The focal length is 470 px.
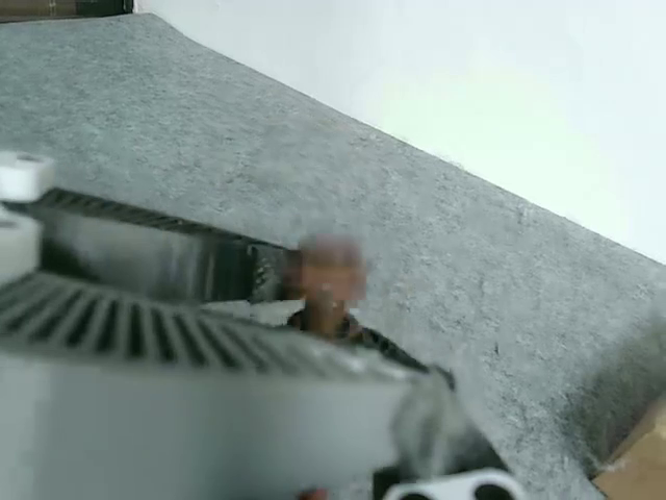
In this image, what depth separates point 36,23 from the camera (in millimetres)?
564

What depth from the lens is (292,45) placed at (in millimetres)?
531

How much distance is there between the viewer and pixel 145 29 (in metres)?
0.615

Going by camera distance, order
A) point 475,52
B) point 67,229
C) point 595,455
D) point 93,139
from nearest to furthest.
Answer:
1. point 67,229
2. point 595,455
3. point 93,139
4. point 475,52

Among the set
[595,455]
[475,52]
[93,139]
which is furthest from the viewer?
[475,52]

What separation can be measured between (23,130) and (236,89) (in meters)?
0.218

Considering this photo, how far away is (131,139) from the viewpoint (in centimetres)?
39.7

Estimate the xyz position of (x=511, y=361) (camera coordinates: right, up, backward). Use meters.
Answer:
(0.099, -0.067, -0.282)

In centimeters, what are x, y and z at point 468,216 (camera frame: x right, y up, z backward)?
(10.7, 3.0, -40.7)

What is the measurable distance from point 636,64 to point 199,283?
1.297 feet

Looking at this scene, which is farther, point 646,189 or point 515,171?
point 515,171

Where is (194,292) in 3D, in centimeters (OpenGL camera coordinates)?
(-3.6, -1.0, -11.3)

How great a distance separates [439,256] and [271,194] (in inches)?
5.52

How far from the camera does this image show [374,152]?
46.7cm

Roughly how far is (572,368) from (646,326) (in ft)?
0.301

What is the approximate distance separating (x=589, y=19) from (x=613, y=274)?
20.3 centimetres

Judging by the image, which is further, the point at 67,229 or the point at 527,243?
the point at 527,243

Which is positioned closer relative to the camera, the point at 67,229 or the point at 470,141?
the point at 67,229

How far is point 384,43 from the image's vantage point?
1.541ft

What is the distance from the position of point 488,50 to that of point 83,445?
449 millimetres

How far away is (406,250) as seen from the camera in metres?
0.349

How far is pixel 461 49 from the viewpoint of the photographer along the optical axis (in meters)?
0.432

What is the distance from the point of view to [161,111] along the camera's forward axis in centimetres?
44.6
